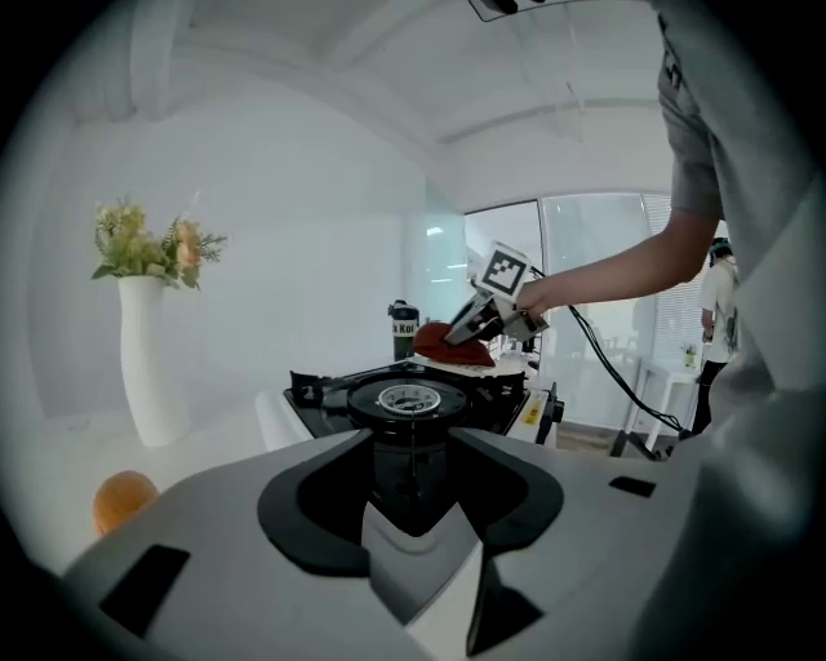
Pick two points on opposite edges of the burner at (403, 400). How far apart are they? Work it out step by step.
Actual size ≈ 6.7 cm
Edge pixels: (377, 400), (440, 400)
Apparent size = 440 - 377 = 63 px
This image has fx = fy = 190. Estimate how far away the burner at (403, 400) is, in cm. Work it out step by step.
Depth = focal length · actual size / apparent size = 190 · 6.7 / 63 = 20.2 cm
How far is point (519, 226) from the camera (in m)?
2.008
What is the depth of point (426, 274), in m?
1.738
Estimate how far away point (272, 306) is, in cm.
82.6
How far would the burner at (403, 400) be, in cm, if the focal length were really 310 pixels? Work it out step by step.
Depth = focal length · actual size / apparent size = 310 · 6.7 / 63 = 33.0 cm
